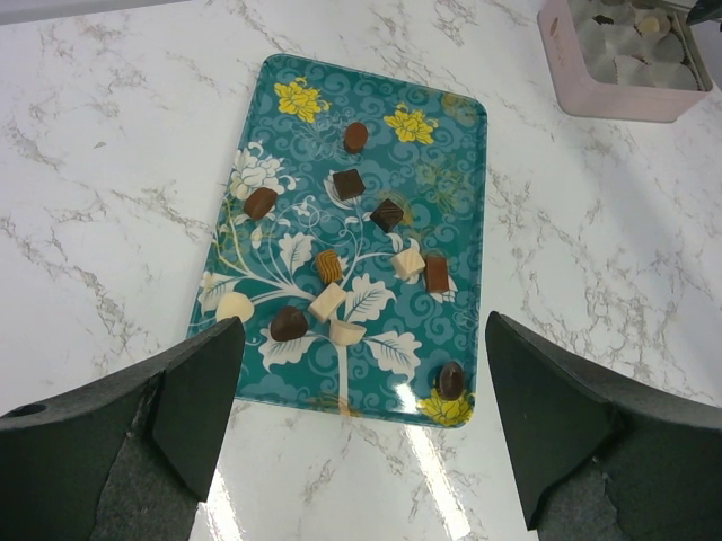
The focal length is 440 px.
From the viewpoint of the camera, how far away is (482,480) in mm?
402

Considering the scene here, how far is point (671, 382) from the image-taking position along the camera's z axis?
0.47 metres

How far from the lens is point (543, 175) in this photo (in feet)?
1.73

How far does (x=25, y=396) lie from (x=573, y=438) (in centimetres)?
42.8

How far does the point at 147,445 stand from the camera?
8.6cm

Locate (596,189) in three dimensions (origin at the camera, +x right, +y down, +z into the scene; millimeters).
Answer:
(278, -100, 535)

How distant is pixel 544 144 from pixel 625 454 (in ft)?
1.77

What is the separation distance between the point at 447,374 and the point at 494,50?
0.44 m

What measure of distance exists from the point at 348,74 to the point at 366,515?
462mm

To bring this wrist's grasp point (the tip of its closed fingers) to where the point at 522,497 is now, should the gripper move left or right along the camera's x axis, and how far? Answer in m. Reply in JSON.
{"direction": "right", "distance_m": 0.042}

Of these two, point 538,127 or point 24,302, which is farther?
point 538,127

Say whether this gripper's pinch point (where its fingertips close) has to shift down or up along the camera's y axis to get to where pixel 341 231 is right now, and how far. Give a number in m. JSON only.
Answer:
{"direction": "up", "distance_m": 0.060}

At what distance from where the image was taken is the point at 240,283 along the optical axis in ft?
1.37

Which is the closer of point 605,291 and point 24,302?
point 24,302

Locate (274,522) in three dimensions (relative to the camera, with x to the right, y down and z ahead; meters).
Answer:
(-0.077, 0.207, 0.362)

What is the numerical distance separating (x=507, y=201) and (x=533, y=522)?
43.9 cm

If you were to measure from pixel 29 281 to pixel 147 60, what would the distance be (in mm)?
266

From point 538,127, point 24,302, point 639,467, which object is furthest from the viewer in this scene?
point 538,127

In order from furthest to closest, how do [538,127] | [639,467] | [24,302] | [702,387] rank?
[538,127]
[702,387]
[24,302]
[639,467]

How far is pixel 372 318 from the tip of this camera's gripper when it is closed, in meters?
0.28

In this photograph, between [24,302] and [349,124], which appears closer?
[24,302]

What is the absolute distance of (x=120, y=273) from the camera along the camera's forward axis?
404 mm

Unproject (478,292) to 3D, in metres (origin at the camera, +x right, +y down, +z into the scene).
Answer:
(0.113, 0.021, 0.448)

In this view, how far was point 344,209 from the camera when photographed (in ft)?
1.51

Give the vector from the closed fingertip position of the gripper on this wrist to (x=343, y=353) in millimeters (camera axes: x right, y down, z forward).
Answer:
(-21, 57, 263)

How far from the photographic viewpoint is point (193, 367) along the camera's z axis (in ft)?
0.35

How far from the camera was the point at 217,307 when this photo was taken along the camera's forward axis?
405 millimetres
